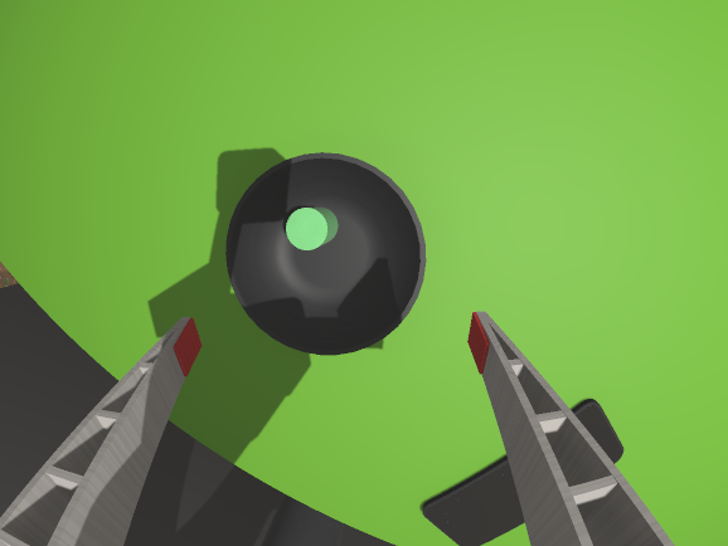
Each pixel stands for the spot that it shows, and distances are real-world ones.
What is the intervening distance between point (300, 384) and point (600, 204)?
235 millimetres

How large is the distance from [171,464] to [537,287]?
0.628 metres

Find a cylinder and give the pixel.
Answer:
(311, 228)

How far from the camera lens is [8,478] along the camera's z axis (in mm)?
297

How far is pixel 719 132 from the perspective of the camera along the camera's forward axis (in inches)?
7.19

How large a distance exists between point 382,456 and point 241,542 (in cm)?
42.0

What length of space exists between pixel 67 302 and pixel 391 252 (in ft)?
0.951

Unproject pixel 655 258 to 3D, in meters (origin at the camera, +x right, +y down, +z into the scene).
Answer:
(0.204, -0.009, 0.208)

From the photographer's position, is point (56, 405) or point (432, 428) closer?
point (432, 428)

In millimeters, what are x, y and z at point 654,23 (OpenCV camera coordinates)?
(217, -183, 175)

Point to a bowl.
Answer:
(333, 277)

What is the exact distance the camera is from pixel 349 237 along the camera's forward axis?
0.224 metres

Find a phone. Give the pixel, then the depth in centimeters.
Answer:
(495,495), 24.4 centimeters

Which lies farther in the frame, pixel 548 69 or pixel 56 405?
pixel 56 405

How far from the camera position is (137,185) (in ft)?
0.778

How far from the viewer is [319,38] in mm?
207

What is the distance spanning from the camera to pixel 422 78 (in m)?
0.206

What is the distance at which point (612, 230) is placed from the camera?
8.24 inches

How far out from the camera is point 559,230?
214 millimetres

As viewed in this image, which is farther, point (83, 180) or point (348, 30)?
point (83, 180)
